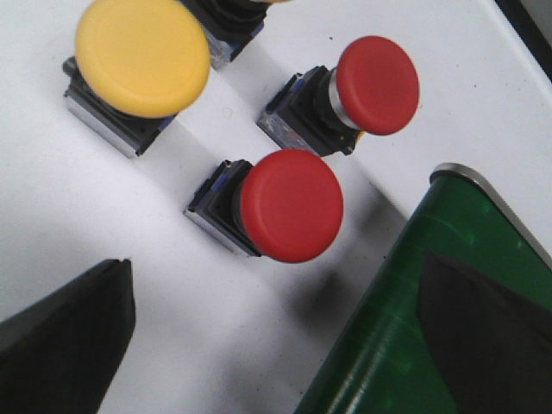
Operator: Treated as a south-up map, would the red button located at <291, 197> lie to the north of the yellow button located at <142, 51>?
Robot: yes
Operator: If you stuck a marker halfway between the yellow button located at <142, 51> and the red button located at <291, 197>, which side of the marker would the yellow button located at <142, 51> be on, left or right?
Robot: left
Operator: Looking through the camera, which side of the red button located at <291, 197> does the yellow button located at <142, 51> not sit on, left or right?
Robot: right
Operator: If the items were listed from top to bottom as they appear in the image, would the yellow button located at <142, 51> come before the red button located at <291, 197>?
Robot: yes
